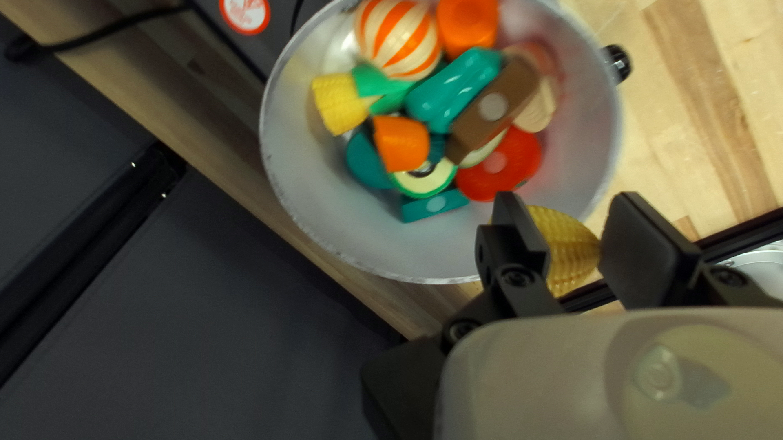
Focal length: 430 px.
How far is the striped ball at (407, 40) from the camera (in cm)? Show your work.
Real span ≈ 4.5 cm
Edge pixels: (356, 40), (438, 40)
Span in the image = 438 - 356 = 82 px
Depth = focal length * real span / span in the image = 430 * 4.5 / 82 = 23.6 cm
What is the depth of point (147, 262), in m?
0.439
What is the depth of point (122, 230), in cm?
42.9
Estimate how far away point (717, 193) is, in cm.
41.8
